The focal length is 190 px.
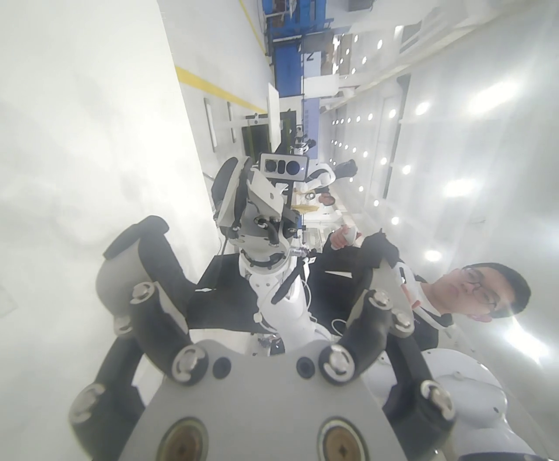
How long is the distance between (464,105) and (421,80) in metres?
1.79

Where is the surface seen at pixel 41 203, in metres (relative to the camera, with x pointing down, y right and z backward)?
(-0.027, -0.234, -0.200)

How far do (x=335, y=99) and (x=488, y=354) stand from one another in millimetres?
7727

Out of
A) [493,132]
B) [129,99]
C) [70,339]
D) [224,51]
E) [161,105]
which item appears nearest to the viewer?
[70,339]

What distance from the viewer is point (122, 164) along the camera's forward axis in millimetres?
292

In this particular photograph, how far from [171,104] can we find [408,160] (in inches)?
289.47

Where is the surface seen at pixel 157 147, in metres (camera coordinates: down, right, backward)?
(-0.152, -0.209, -0.364)

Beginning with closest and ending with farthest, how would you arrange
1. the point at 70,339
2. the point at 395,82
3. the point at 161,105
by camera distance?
the point at 70,339 → the point at 161,105 → the point at 395,82

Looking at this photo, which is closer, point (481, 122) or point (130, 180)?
point (130, 180)

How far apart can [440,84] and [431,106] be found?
518 millimetres

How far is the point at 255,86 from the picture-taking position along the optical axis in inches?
151.30

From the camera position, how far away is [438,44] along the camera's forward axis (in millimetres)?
5070

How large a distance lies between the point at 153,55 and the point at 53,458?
1.918 feet

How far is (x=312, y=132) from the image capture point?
659.1cm

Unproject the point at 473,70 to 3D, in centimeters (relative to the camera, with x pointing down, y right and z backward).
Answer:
(-367.9, 473.6, -449.5)

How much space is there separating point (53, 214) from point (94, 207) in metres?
0.04

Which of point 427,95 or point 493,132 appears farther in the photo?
point 427,95

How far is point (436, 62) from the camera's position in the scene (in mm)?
5332

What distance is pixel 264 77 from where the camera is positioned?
4.63m

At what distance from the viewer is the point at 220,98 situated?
231.1 cm

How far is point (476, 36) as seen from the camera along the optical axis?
448.3cm

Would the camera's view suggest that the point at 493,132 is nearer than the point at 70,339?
No

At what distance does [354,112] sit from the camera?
7.05 meters
